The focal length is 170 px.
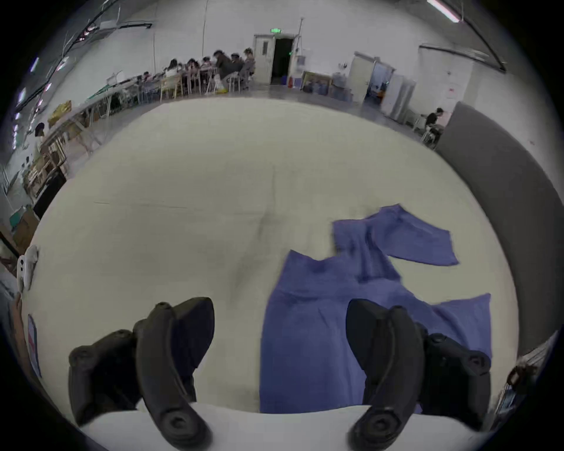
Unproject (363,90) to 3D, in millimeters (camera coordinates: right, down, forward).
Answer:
(3159, -5267, 4514)

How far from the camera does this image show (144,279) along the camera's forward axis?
153mm

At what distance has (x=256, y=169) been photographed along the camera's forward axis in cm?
30.0

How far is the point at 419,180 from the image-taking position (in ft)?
1.315

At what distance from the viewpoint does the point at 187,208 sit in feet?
0.741

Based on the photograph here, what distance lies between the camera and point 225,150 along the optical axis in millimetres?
337

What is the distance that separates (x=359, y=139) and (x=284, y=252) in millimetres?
532

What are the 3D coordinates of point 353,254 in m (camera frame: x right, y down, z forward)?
(0.097, 0.038, 0.211)

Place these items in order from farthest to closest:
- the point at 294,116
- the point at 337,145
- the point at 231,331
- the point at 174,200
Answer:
the point at 294,116
the point at 337,145
the point at 174,200
the point at 231,331

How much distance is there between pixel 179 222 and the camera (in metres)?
0.208

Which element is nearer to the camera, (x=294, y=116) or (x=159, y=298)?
(x=159, y=298)

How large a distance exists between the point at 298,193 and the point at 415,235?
0.766ft

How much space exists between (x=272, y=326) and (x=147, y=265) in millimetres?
170

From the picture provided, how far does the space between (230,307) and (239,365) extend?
62 mm

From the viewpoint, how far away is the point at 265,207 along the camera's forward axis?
243 mm

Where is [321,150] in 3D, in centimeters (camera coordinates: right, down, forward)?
(10.0, -19.2, 38.6)

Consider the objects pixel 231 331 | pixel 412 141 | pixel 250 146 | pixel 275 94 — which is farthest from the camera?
pixel 275 94

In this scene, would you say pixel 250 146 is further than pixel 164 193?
Yes

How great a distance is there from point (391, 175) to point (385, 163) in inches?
2.53

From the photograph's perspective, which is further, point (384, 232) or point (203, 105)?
point (203, 105)

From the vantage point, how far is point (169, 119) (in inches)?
19.19

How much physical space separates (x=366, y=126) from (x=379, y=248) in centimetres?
75.6

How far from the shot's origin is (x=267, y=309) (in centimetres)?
15.8
